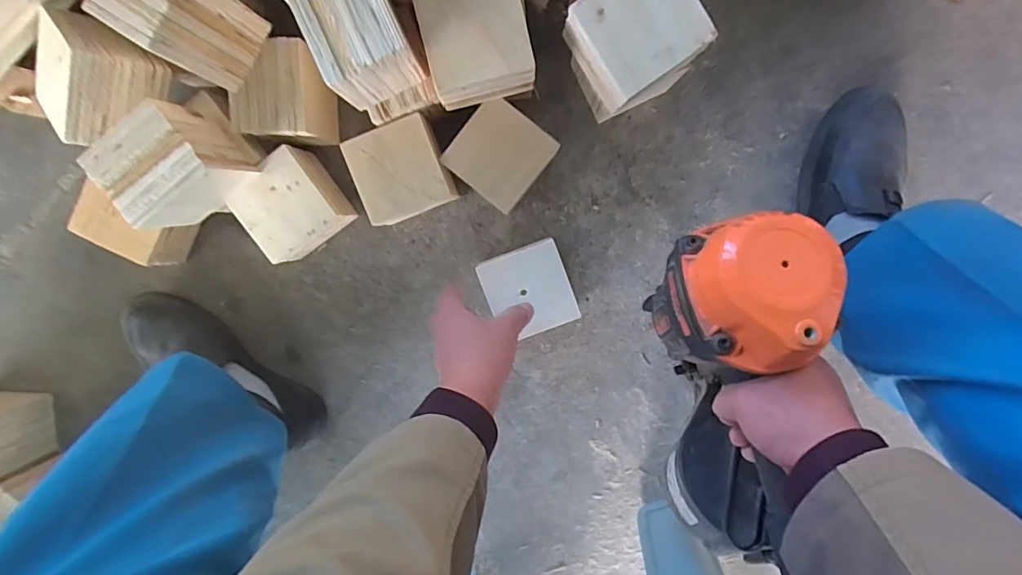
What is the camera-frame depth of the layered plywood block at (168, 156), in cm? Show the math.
Edges: (123, 218), (230, 126)
Actual span across the line of sight ≈ 14.0 cm
Span in pixels = √((230 − 123)² + (218 − 126)²) = 141 px
Focal length ≈ 500 px
Distance from the camera = focal length × actual span / span in pixels = 500 × 14.0 / 141 = 49.6 cm
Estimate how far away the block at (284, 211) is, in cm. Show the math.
Edges: (262, 162), (325, 242)
Actual span across the line of sight ≈ 12.2 cm
Span in pixels = √((325 − 262)² + (242 − 162)²) = 102 px
Distance from the camera = focal length × actual span / span in pixels = 500 × 12.2 / 102 = 59.8 cm
